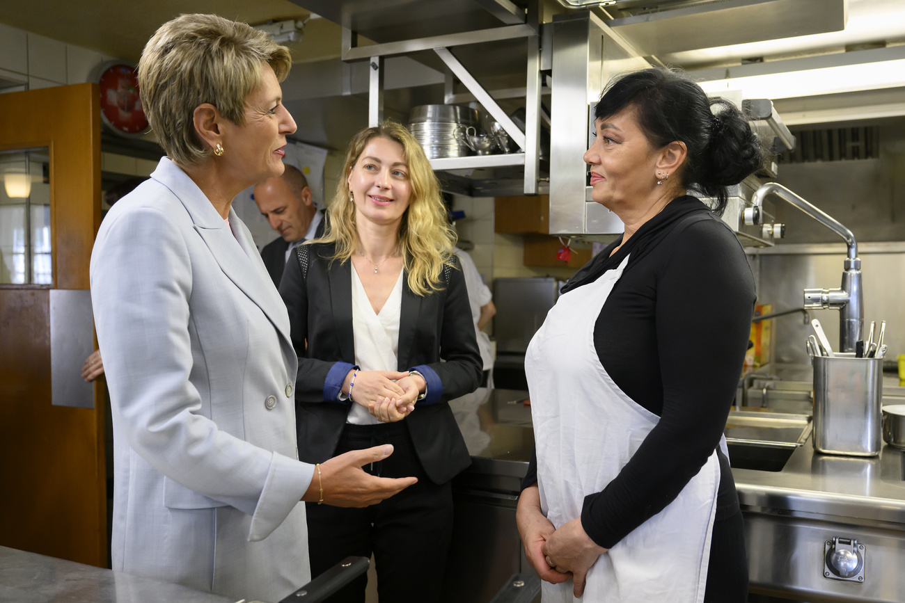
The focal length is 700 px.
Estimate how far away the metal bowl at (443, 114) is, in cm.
227.7
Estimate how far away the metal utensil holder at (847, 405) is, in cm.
181.6
